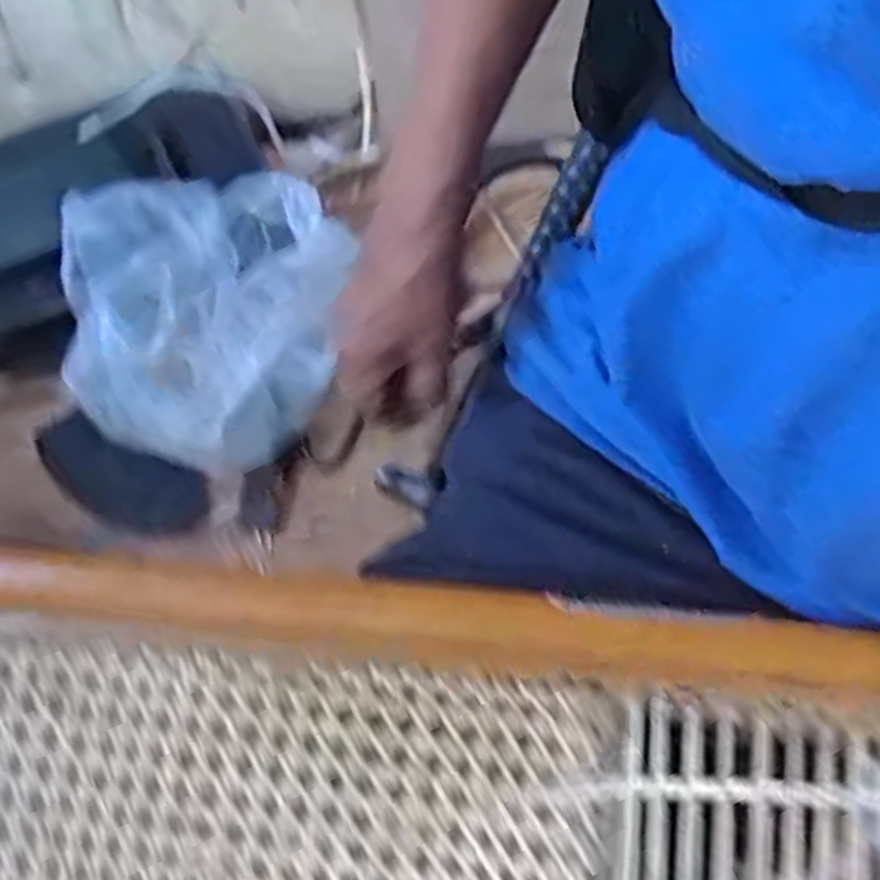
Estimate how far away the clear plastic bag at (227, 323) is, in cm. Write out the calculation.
Edge pixels: (206, 180), (206, 473)
Physical size: about 17.7 cm
Size in pixels = 473 - 180 = 293 px
Focal length: about 850 px
Depth = focal length * physical size / size in pixels = 850 * 17.7 / 293 = 51.3 cm
